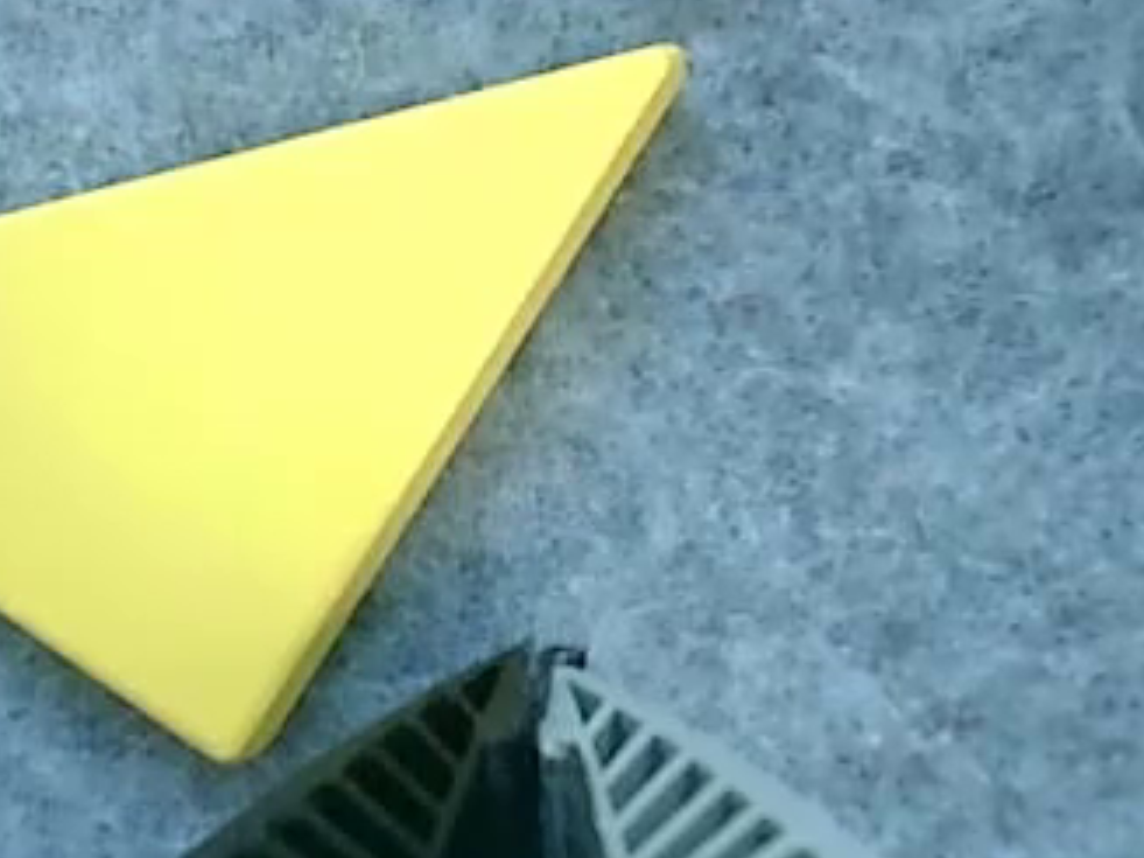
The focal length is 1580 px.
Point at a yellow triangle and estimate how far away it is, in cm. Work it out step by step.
Pixel: (180, 404)
Opposite edges: (139, 180), (279, 723)
Apparent span = sqrt((279 - 139)^2 + (723 - 180)^2) = 561 px
Actual span ≈ 4.5 cm
Depth = focal length * actual span / apparent span = 1580 * 4.5 / 561 = 12.7 cm
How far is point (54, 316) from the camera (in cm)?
12.7
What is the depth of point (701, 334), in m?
0.129
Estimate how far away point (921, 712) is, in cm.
12.6
